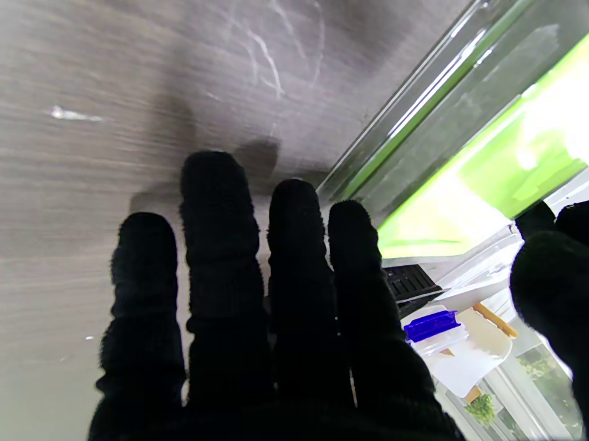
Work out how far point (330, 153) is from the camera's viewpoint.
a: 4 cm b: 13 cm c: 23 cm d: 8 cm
b: 13 cm
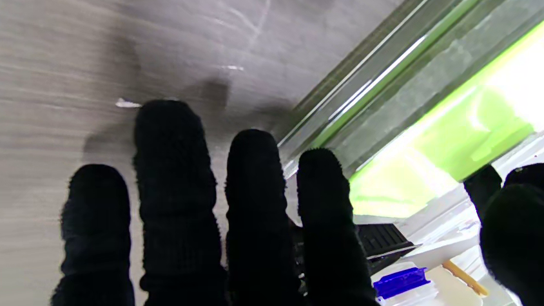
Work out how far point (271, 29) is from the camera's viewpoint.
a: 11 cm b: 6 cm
a: 11 cm
